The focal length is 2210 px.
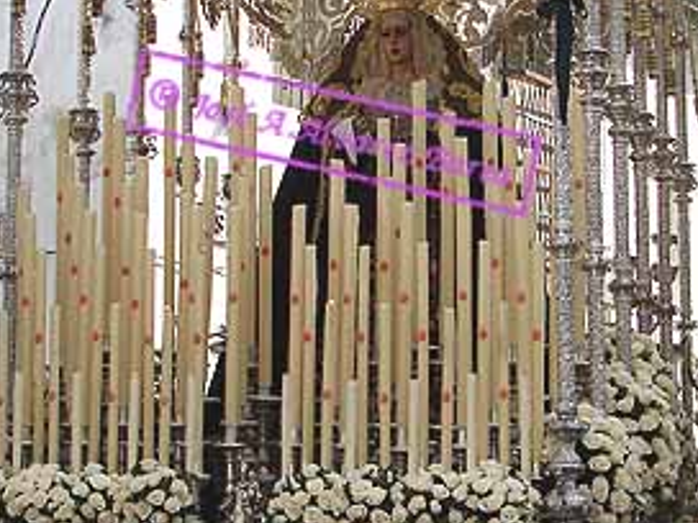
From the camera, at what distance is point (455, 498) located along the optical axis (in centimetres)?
641

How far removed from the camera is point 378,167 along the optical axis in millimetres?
7103

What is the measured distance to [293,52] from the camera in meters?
8.80

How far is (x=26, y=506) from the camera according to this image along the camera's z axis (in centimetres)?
667

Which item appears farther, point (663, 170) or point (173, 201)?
point (663, 170)

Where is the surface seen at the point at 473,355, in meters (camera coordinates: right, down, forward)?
(0.38, 0.29, 6.77)

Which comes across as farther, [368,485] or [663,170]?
[663,170]

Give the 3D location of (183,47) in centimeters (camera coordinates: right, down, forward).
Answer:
(-65, -84, 858)

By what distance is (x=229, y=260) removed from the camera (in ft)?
23.2

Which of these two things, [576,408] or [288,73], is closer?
[576,408]

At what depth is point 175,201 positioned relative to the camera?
718 cm

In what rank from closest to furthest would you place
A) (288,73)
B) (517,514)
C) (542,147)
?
(517,514) → (542,147) → (288,73)

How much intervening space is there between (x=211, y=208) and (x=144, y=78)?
1.32m

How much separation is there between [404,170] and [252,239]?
0.55 metres

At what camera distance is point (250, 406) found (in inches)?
275

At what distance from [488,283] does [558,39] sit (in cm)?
76

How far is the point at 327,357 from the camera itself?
6757 millimetres

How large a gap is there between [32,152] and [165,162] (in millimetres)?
5111

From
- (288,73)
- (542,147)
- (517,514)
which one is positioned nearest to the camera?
(517,514)

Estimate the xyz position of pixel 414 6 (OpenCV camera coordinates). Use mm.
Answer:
(246, -959, 8268)

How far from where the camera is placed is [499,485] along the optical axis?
643cm

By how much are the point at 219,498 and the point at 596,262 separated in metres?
1.41

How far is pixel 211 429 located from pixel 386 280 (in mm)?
830
